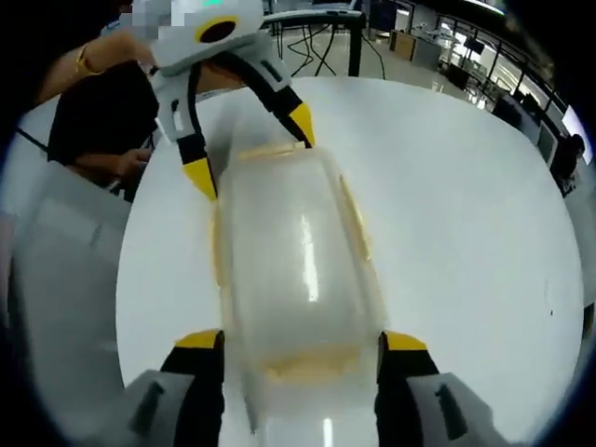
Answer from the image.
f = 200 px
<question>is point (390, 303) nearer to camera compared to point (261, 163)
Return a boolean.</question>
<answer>true</answer>
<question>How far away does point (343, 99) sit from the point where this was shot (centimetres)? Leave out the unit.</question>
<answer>23</answer>
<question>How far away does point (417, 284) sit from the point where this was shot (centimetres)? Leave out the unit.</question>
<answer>13</answer>
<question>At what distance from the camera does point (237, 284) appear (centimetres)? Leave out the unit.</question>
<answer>13</answer>
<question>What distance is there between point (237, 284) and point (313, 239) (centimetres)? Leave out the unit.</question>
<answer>6</answer>
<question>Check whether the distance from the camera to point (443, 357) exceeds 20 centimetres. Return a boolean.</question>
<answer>false</answer>
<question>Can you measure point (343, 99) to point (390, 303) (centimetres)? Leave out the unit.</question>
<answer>27</answer>
